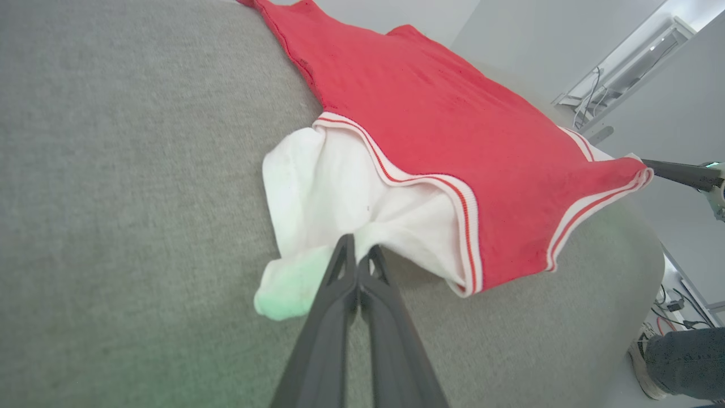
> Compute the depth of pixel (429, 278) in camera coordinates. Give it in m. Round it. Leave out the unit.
0.17
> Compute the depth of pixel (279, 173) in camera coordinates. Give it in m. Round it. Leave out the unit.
0.15
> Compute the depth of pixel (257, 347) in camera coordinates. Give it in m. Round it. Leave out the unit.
0.12
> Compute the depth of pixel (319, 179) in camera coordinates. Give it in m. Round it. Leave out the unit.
0.16
